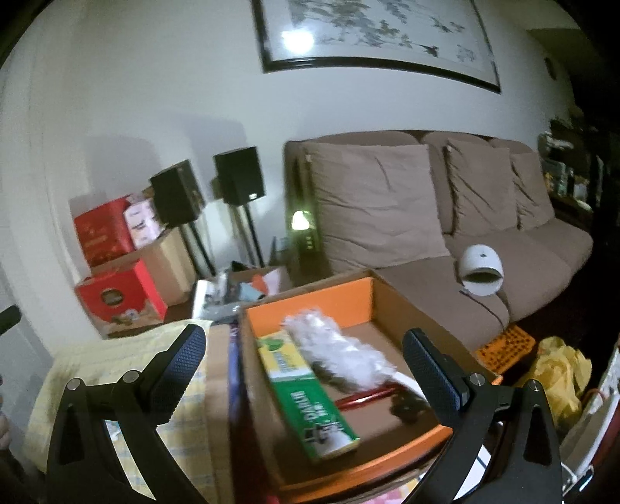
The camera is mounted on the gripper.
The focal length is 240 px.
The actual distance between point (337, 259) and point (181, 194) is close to 62 cm.
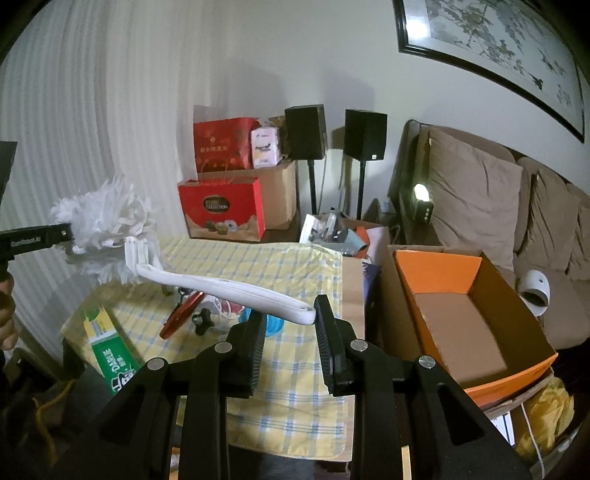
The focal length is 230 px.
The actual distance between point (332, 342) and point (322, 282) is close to 33 cm.
